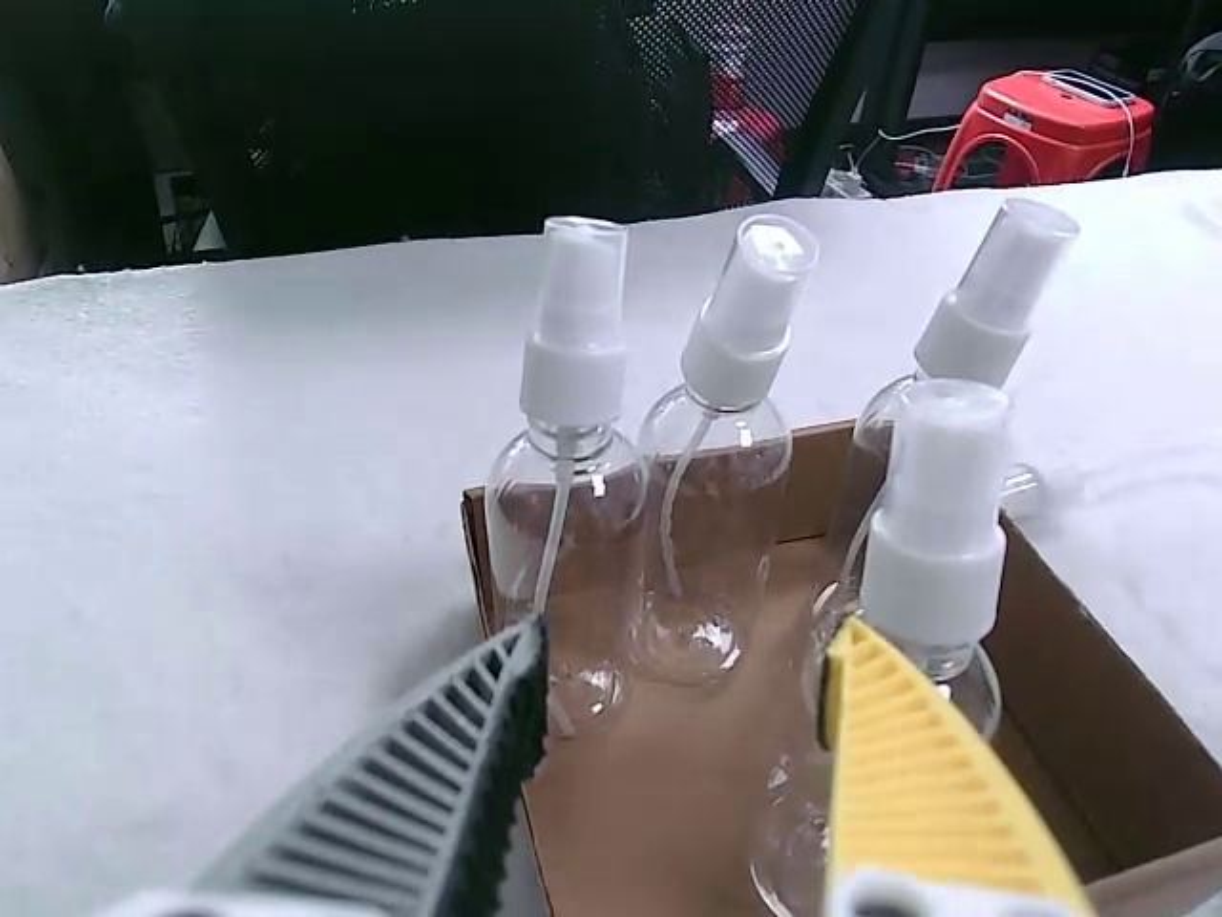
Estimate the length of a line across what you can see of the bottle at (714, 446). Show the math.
Physical span ≈ 4.1 cm
Edges: (641, 433), (790, 461)
Apparent span = √((790 - 641)² + (461 - 433)²) = 152 px
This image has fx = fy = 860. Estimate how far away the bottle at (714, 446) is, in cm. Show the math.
Distance from the camera = focal length × physical span / apparent span = 860 × 4.1 / 152 = 23.2 cm
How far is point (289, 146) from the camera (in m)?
0.554
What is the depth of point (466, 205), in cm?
60.2
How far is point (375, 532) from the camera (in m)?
0.331
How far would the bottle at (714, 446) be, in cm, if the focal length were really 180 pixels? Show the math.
Distance from the camera = focal length × physical span / apparent span = 180 × 4.1 / 152 = 4.9 cm
